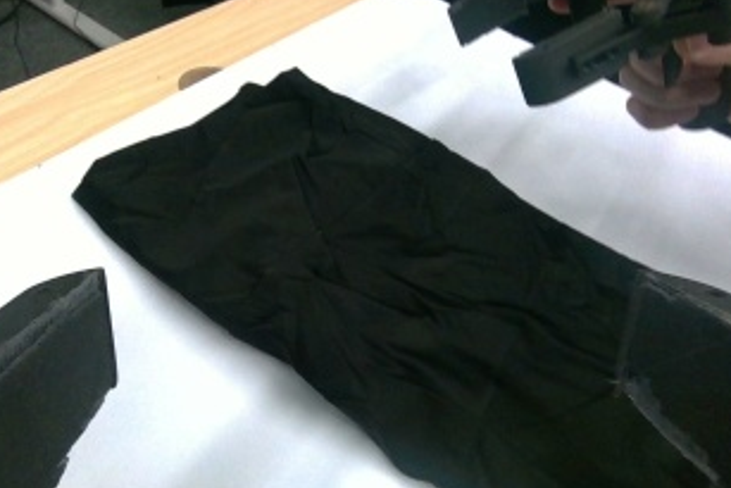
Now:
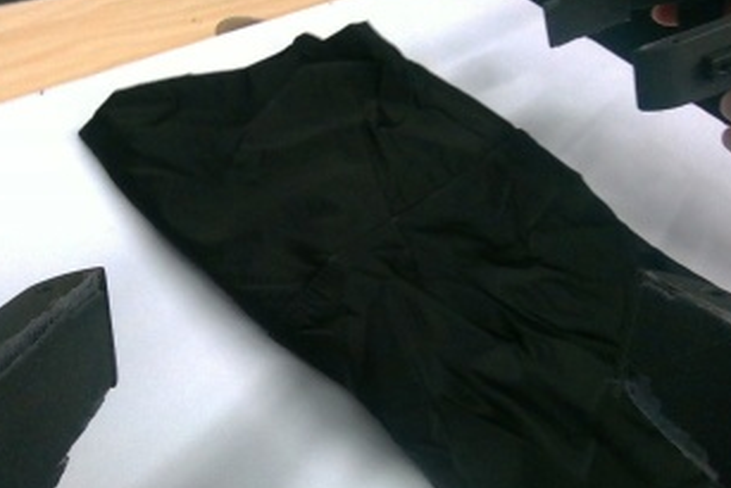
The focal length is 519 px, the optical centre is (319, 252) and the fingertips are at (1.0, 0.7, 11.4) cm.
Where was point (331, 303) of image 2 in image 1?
[270, 304]
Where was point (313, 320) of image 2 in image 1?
[258, 318]
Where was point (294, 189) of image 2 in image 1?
[241, 218]
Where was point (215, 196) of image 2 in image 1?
[181, 232]
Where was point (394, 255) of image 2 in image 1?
[320, 261]
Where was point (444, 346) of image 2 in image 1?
[362, 325]
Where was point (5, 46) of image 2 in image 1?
[7, 127]
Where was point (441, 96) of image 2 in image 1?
[363, 120]
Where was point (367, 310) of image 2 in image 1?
[297, 306]
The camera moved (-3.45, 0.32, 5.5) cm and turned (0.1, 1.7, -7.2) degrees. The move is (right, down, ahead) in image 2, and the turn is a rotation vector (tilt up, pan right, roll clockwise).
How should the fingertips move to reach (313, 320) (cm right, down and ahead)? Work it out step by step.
Match in image 1: (258, 318)
Lens distortion: small
Corrected for the turn = (258, 318) rotated by (-0.1, -1.7, 7.2) degrees = (234, 310)
Shift in x = 234 − 313 = -79 px
Pixels from centre = 234 − 319 = -85 px
Depth = (focal length × move right − pixels from centre × move ahead) / shift = (519 × (-3.45) − (-85) × 5.5) / (-79) = (-1790.55 − (-467.5)) / (-79) = -1323.05 / (-79) = 16.7 cm
Right of the camera = (x − centre x) × depth / focal length = (313 − 319) × 16.7 / 519 = -0.2 cm
Down from the camera = (y − centre y) × depth / focal length = (320 − 252) × 16.7 / 519 = 2.2 cm
Offset = (right, down, depth) − fingertips = (-0.2, 2.2, 16.7) − (1.0, 0.7, 11.4) = (-1.2, 1.5, 5.3) cm
Would closing now pinch that exact spot? no
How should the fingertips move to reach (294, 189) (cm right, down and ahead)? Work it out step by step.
Match in image 1: (241, 218)
Lens distortion: small
Corrected for the turn = (241, 218) rotated by (-0.1, -1.7, 7.2) degrees = (230, 208)
Shift in x = 230 − 294 = -64 px
Pixels from centre = 230 − 319 = -89 px
Depth = (focal length × move right − pixels from centre × move ahead) / shift = (519 × (-3.45) − (-89) × 5.5) / (-64) = (-1790.55 − (-489.5)) / (-64) = -1301.05 / (-64) = 20.3 cm
Right of the camera = (x − centre x) × depth / focal length = (294 − 319) × 20.3 / 519 = -1.0 cm
Down from the camera = (y − centre y) × depth / focal length = (189 − 252) × 20.3 / 519 = -2.5 cm
Offset = (right, down, depth) − fingertips = (-1.0, -2.5, 20.3) − (1.0, 0.7, 11.4) = (-2.0, -3.2, 8.9) cm
Would closing now pinch that exact spot? no
